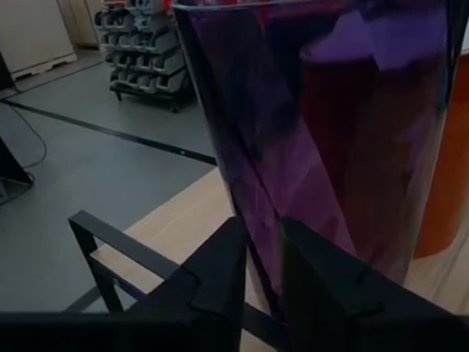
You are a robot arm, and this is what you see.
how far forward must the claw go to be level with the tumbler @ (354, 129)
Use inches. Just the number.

0.3

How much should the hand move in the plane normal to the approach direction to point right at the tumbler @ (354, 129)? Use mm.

22 to the right / 29 up

